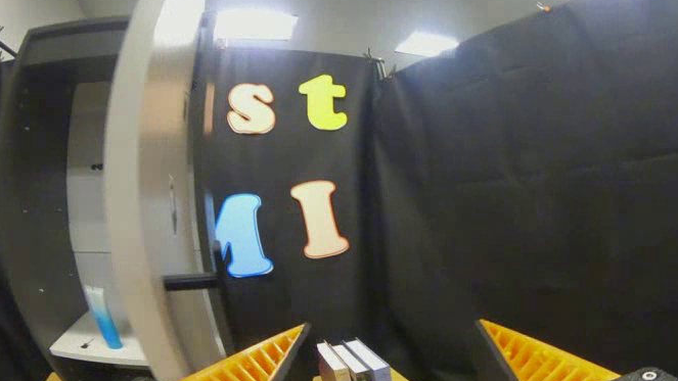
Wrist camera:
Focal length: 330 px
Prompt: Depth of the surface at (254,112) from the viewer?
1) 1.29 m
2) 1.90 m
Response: 1

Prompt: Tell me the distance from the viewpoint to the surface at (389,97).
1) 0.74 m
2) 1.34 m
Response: 2

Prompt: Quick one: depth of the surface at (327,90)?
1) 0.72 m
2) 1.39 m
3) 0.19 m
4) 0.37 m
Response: 2

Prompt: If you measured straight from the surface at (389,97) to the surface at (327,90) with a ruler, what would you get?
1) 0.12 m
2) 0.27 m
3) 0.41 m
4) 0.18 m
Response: 2

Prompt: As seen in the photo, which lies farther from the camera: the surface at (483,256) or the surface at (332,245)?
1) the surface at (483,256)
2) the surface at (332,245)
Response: 2

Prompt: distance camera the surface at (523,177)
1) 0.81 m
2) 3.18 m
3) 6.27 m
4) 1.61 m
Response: 1

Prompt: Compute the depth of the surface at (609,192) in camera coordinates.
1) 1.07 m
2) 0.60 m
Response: 2

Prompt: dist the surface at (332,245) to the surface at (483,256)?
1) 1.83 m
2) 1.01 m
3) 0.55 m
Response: 3

